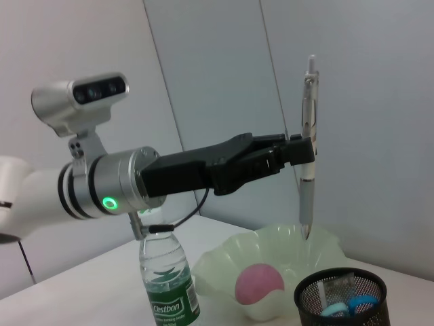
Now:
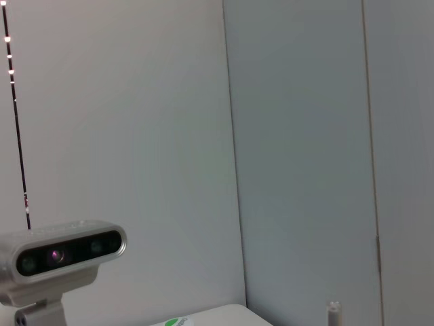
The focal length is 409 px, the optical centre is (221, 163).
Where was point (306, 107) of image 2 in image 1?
[219, 37]
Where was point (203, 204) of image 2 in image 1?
[147, 137]
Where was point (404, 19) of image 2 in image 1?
out of view
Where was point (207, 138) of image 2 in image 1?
[139, 78]
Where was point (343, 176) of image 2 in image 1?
[255, 89]
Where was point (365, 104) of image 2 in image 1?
[262, 27]
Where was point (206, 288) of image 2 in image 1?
[163, 208]
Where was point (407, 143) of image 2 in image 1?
[295, 54]
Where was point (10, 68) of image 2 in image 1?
out of view
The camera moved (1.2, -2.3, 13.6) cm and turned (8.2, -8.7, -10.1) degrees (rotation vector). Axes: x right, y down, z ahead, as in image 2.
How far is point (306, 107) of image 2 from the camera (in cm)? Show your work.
Match in image 1: (219, 37)
Lens distortion: small
Without the rotation = (219, 37) rotated by (-8.2, 8.7, 10.1) degrees = (297, 104)
Parallax in x = 297 - 306 = -9 px, too small to triangulate
Estimated depth: about 62.0 cm
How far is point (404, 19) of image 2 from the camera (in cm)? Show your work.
Match in image 1: out of view, so can't triangulate
Estimated depth: about 43.6 cm
